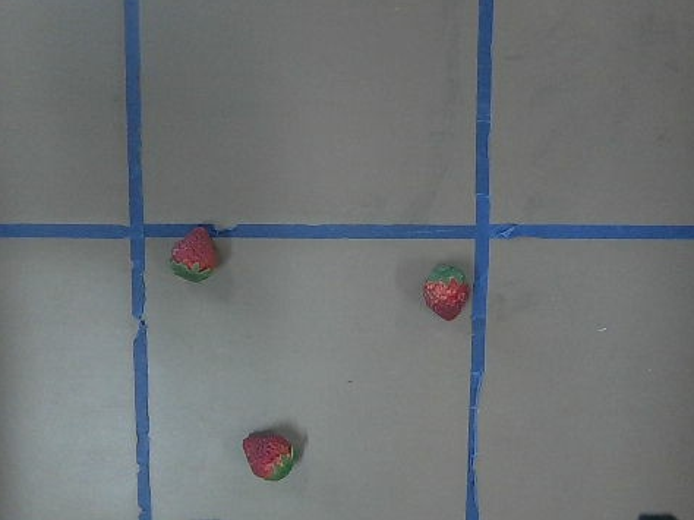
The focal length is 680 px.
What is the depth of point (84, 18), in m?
0.46
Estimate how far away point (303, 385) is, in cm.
49.1
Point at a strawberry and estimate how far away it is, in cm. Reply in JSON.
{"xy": [445, 286], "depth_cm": 45.3}
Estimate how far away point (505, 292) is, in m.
0.48
